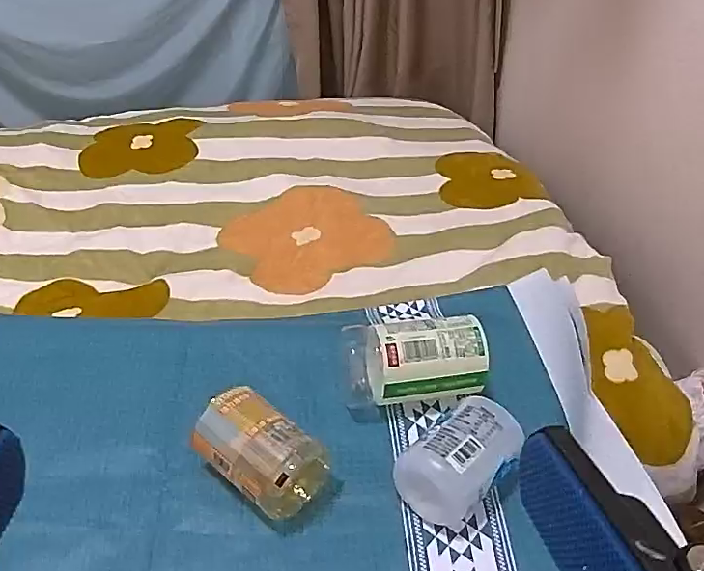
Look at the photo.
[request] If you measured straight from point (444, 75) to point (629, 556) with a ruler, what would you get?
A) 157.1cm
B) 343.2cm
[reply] A
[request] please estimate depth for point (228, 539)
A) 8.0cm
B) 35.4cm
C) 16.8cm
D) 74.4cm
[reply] B
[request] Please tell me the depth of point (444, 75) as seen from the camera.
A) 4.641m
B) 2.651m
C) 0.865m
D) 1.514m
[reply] D
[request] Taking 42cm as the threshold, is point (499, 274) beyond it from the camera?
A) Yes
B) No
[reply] A
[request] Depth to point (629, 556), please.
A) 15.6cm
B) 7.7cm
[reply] B
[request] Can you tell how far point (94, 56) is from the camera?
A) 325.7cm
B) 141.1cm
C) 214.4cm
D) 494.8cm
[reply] B
